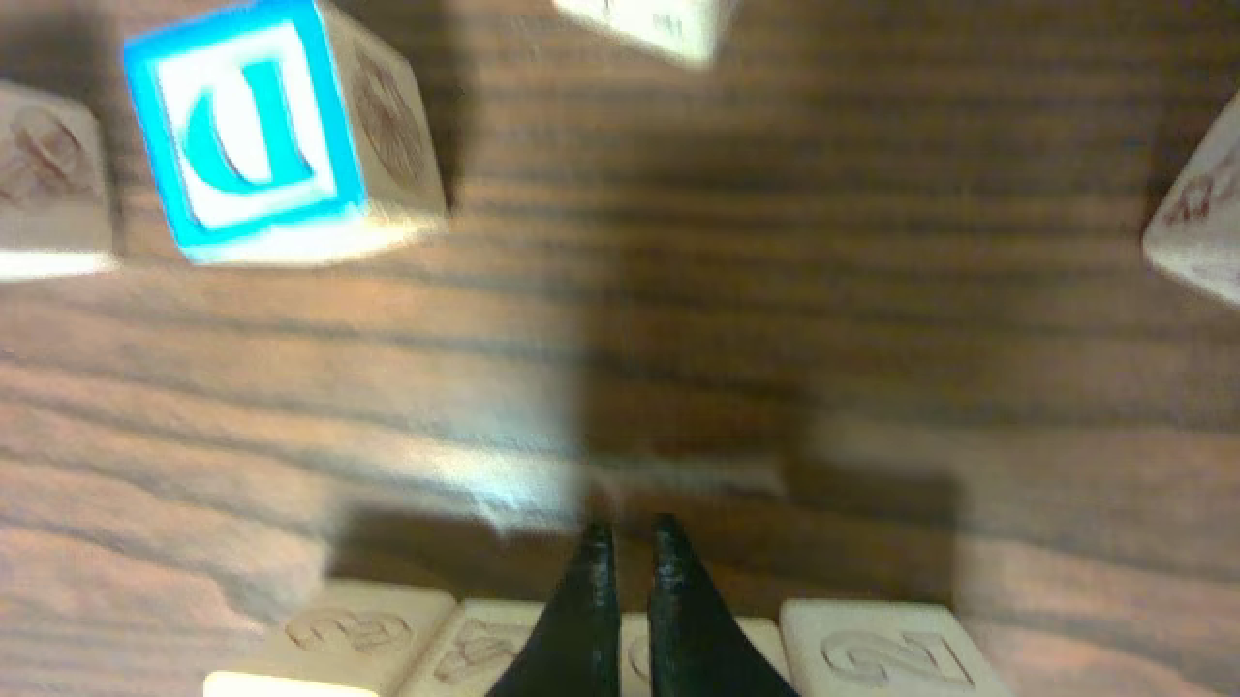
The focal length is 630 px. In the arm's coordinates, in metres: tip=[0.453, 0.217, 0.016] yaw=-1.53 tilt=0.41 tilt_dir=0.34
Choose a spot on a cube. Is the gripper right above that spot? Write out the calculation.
Cube: at (278, 99)
Where the gripper would land: (628, 530)
Offset right in the image: about -0.045 m
Offset up in the image: about 0.069 m
Image right, in the arm's axes = (cos(yaw), sin(yaw)) = (cos(-1.53), sin(-1.53)) = (0.041, -0.999)
Image up, in the arm's axes = (-sin(yaw), cos(yaw)) = (0.999, 0.041)
Move = offset right * image right + offset up * image up = -0.045 * (0.041, -0.999) + 0.069 * (0.999, 0.041) = (0.067, 0.048) m
Goal = tip + move = (0.453, 0.217) + (0.067, 0.048) = (0.520, 0.265) m
Distance to move = sqrt(0.067^2 + 0.048^2) = 0.082 m
Lined up (within 0.02 m)? 0.082 >= 0.02, so no
